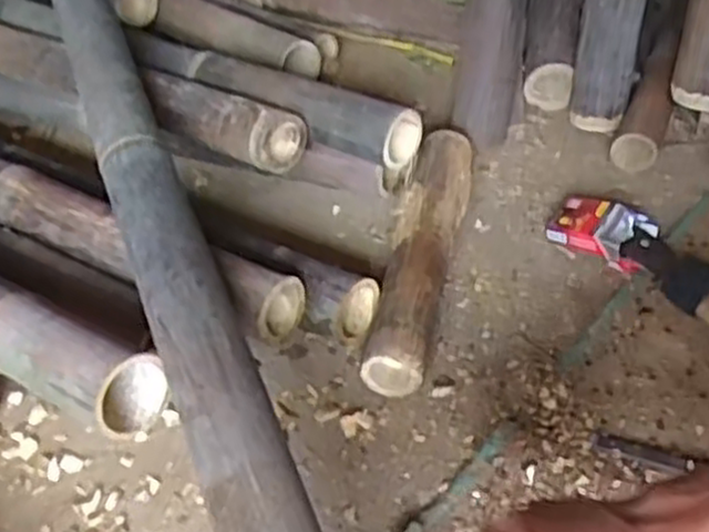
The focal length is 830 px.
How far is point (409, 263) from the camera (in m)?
0.846
